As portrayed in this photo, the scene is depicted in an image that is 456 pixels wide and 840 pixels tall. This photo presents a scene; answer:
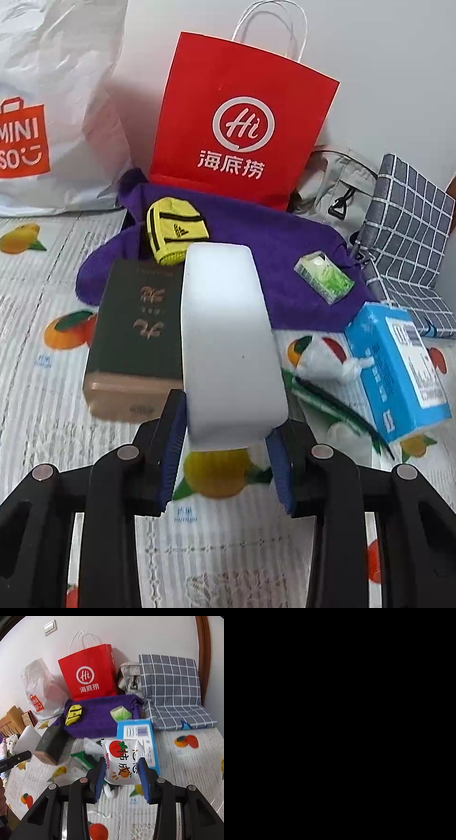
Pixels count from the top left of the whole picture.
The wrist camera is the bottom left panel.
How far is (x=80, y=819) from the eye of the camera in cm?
3.9

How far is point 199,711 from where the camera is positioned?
0.981 ft

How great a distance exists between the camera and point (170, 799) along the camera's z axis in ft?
0.15

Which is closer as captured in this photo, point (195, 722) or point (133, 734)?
point (133, 734)

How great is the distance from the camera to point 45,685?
15.58 inches

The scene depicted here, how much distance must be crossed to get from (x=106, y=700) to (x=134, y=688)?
0.445 feet

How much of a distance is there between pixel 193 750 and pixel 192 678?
0.983 feet

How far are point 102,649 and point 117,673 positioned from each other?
16.1 cm

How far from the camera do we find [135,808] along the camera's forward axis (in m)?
0.17

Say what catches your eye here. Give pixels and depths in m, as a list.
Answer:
- checked cushion (170, 684): 0.335 m
- grey bag (130, 678): 0.418 m

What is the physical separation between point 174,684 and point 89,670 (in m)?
0.35

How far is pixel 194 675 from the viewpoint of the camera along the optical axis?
0.30 m

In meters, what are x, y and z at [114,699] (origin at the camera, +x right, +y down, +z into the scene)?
(0.010, -0.125, 0.458)

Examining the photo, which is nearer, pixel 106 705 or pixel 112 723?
pixel 112 723

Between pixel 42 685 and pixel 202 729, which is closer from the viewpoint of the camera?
pixel 202 729

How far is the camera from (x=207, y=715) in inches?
10.62

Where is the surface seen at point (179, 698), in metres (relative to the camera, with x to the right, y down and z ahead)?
(0.265, -0.123, 0.351)

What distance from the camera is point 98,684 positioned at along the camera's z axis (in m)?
0.44
